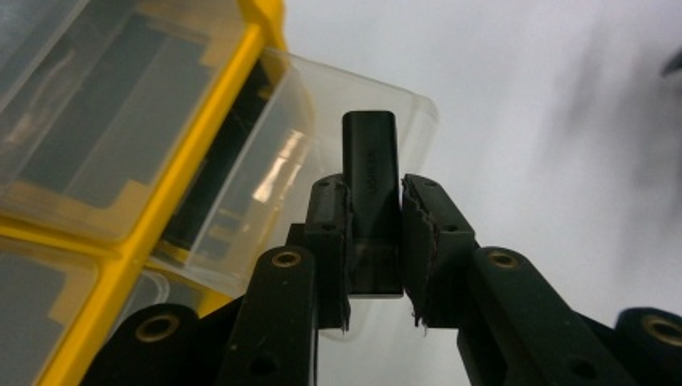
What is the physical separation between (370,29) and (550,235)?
0.723 feet

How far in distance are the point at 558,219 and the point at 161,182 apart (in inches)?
9.78

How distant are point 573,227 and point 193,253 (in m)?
0.242

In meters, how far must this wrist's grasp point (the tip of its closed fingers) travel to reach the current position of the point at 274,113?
0.093

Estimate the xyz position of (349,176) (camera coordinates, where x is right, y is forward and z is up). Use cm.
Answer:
(0.2, 9.4, 0.5)

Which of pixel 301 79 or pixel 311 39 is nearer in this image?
pixel 301 79

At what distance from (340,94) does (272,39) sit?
0.043 metres

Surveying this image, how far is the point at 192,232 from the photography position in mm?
164

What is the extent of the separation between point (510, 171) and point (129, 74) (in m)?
0.246

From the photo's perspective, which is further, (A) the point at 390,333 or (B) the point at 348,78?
(A) the point at 390,333

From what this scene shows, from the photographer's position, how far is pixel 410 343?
0.738 ft

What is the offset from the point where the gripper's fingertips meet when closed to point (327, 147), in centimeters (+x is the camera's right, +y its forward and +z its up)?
(-2.0, 15.8, 4.3)

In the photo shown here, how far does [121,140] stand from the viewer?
5.84 inches

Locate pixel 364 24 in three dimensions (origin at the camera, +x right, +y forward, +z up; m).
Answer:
(0.021, 0.308, 0.149)

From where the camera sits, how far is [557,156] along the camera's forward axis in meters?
0.257

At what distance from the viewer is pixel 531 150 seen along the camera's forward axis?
0.260 metres

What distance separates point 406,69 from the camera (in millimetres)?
291

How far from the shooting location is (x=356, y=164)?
0.094 meters

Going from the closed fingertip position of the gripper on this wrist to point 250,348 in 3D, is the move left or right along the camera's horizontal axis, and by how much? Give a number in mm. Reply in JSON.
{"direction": "left", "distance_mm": 22}

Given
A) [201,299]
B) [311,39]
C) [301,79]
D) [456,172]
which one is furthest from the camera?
[311,39]

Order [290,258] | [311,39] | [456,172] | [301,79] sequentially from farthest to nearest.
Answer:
[311,39], [456,172], [301,79], [290,258]

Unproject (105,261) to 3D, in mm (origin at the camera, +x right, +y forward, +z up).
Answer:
(-89, 131, -26)

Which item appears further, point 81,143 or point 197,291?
point 197,291

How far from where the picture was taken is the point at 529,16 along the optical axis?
298 mm

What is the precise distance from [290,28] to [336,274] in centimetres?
29.3

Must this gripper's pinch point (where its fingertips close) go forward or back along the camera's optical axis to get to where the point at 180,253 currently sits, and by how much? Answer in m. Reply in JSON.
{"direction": "forward", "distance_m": 0.044}

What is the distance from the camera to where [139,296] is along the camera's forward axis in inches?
5.70
